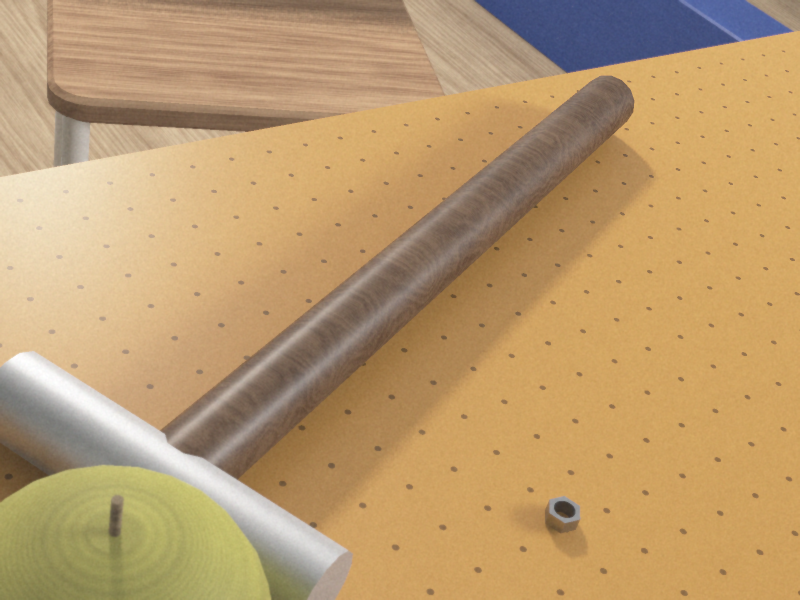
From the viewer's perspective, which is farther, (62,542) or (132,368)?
(132,368)

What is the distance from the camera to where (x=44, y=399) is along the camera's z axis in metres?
0.340

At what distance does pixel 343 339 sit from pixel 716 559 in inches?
5.24

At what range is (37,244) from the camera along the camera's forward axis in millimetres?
430

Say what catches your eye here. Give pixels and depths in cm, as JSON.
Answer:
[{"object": "nut", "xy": [564, 508], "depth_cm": 38.0}]

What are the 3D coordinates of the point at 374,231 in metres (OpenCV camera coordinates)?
(-0.010, -0.026, 0.476)

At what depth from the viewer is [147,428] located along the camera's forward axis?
0.340 meters

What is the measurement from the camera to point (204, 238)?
45.2cm

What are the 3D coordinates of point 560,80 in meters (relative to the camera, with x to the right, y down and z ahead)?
(0.078, -0.107, 0.605)

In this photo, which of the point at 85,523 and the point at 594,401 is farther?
the point at 594,401

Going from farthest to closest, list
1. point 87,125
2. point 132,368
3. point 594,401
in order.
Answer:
point 87,125
point 594,401
point 132,368

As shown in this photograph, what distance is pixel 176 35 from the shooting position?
1394 millimetres

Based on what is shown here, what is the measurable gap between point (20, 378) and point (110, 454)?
3.6 cm

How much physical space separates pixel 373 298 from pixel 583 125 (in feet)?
0.543

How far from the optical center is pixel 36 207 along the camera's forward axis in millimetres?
446

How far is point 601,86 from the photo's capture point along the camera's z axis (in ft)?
1.813

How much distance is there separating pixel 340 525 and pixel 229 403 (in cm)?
4.8

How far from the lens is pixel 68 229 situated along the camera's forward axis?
440 millimetres
